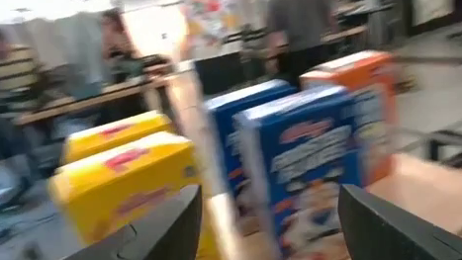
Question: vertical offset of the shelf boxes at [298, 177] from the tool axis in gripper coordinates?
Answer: Down: 1.4 in

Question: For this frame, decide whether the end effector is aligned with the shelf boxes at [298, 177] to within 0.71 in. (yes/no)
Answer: No

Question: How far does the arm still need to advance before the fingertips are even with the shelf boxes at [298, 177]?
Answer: 3.5 in

